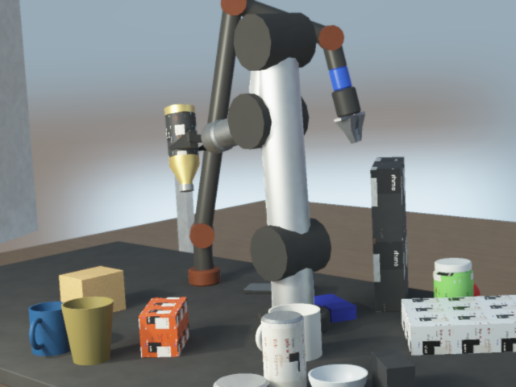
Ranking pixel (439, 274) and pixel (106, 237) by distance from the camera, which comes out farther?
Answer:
Pixel (106, 237)
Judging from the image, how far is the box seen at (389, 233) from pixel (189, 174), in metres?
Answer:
About 0.42 metres
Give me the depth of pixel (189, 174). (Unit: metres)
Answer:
About 2.20 metres
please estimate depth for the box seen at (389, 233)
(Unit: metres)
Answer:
About 2.10 metres
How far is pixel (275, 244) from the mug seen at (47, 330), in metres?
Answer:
About 0.44 metres
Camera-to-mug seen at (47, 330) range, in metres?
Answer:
About 1.94 metres
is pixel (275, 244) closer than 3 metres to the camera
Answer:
Yes
